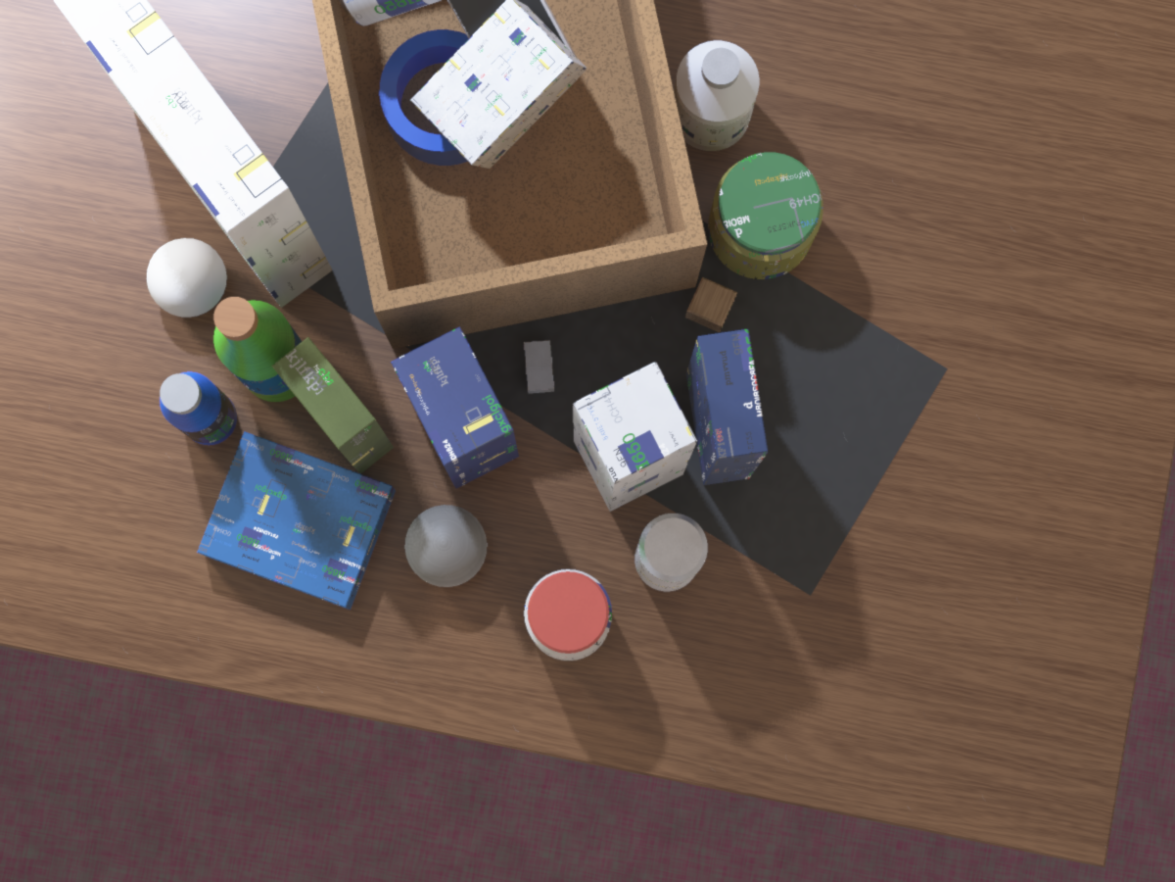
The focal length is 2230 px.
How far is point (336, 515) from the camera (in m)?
1.82
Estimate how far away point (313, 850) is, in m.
2.67
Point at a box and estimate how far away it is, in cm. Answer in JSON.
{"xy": [633, 436], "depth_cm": 164.1}
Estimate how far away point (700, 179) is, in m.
1.90
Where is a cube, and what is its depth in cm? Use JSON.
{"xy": [711, 305], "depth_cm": 184.9}
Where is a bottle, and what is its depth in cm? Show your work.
Pixel: (716, 94)
Edge pixels: (675, 85), (753, 105)
Span in the image = sqrt((753 - 675)^2 + (105 - 85)^2) = 81 px
Real span ≈ 6.6 cm
Distance from the camera = focal length * real span / span in the image = 2230 * 6.6 / 81 = 181.7 cm
